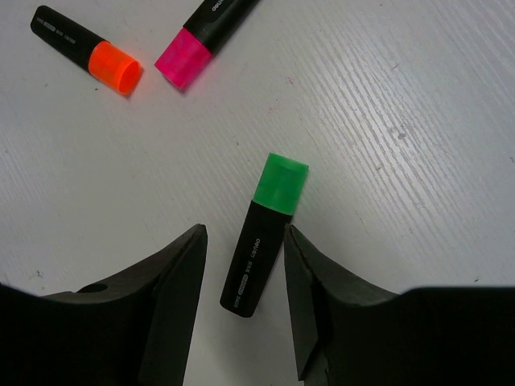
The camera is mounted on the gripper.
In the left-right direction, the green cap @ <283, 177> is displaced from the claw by 0.022m to the right.
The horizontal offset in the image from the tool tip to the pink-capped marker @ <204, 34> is 0.029m to the left.
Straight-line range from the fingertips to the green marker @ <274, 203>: 0.047m.
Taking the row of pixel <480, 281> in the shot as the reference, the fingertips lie above it.
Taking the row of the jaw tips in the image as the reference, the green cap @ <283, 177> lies above it.
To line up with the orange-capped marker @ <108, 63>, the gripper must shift left.
